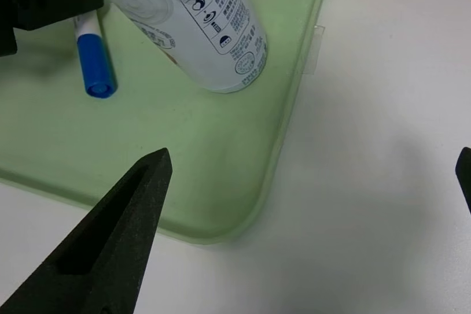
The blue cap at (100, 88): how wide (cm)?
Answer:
1.7 cm.
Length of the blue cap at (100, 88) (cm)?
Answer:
4.0 cm.
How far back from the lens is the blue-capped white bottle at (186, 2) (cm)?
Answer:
14.1 cm.
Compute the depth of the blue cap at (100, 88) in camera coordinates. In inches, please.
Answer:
9.1 in.
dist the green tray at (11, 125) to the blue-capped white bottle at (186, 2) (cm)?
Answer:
18.8 cm.
